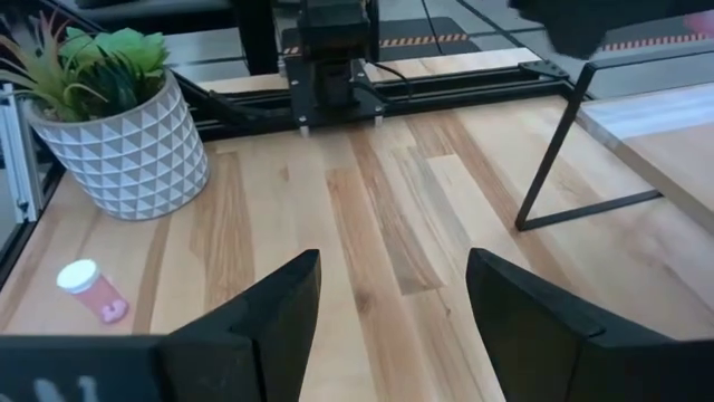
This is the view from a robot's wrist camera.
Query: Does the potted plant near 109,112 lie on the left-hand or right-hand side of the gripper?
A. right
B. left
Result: B
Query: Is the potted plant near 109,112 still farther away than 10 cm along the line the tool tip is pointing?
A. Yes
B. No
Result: A
